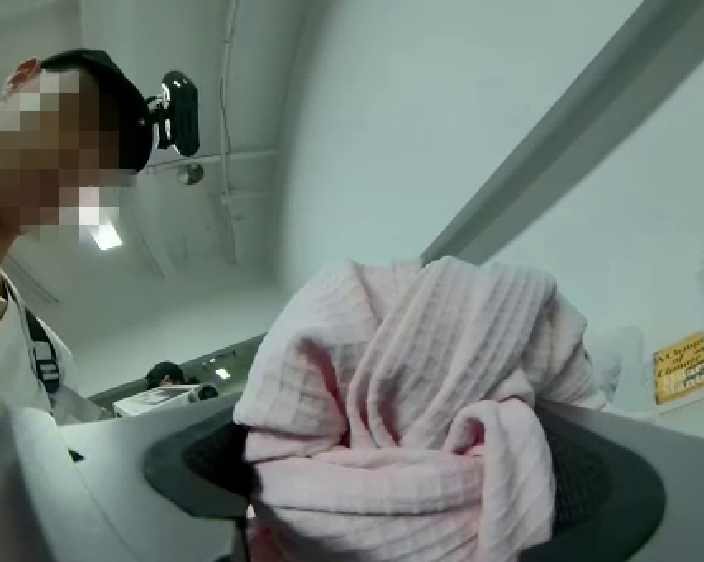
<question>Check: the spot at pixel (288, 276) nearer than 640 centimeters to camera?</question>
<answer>yes</answer>
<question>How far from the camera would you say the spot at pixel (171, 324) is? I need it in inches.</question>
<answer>roughly 106.5 inches</answer>
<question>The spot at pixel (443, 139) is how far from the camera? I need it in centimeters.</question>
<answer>roughly 70.5 centimeters</answer>
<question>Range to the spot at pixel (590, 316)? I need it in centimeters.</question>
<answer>roughly 56.3 centimeters</answer>
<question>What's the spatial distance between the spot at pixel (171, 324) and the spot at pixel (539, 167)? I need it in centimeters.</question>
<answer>roughly 357.2 centimeters</answer>
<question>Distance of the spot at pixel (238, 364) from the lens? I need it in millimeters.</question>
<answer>roughly 3945 millimeters</answer>
